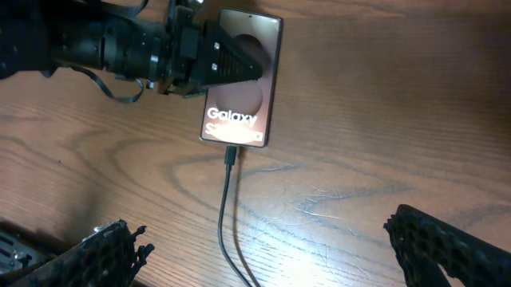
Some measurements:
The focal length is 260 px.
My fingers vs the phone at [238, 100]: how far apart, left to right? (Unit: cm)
left by 2.0

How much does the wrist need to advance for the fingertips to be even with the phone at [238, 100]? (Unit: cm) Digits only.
23.8

